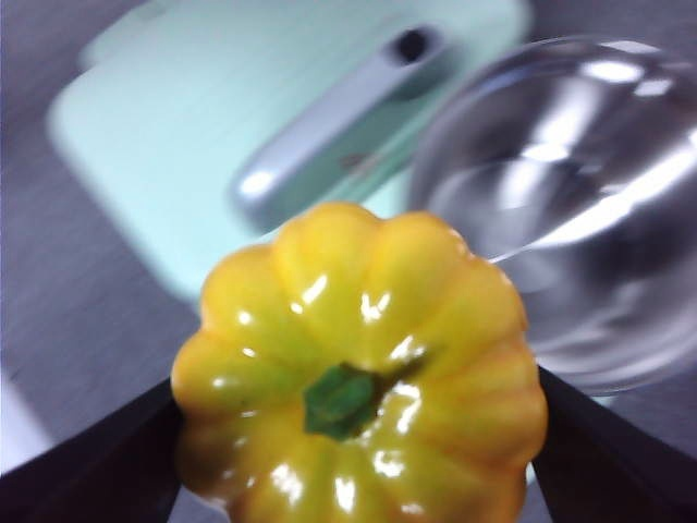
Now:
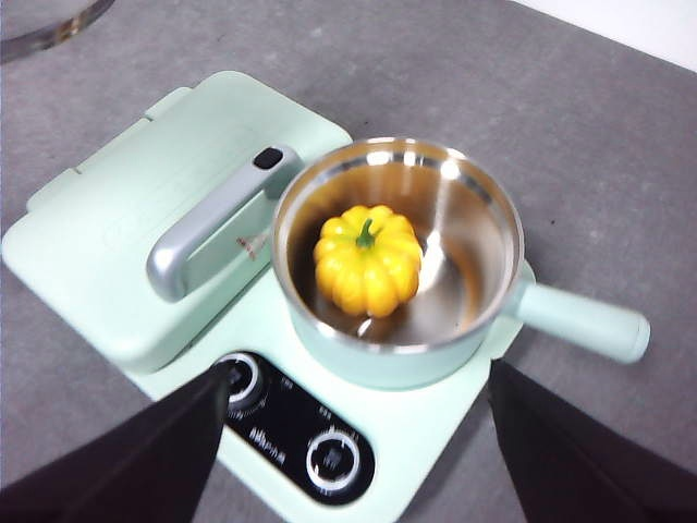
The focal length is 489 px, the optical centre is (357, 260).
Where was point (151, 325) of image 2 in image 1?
hidden
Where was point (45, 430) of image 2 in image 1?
[108, 325]
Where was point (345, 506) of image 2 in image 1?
hidden
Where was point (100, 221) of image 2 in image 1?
[170, 100]
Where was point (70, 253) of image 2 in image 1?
[133, 140]
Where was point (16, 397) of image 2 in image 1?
[77, 282]
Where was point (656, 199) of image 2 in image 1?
out of view
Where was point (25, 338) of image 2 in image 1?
[84, 213]
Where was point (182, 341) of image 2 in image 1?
hidden
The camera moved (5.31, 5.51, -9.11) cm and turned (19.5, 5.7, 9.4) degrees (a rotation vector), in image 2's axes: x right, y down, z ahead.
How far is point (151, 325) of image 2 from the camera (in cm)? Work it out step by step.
Same point in image 1: hidden, so can't triangulate
Depth by eye ~ 33.1 cm
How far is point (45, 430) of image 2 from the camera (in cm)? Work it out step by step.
Same point in image 1: (108, 325)
Lens distortion: small
Without the rotation = (108, 325) rotated by (-19.5, -5.7, -9.4) degrees = (36, 575)
Parallax in y = 575 - 430 = 145 px
Pixels from centre = 575 - 260 = 315 px
Depth = (focal length * move down - pixels from centre * move ahead) / parallax = (489 * 5.51 - 315 * (-9.11)) / 145 = (2694.39 - (-2869.65)) / 145 = 5564.04 / 145 = 38.4 cm
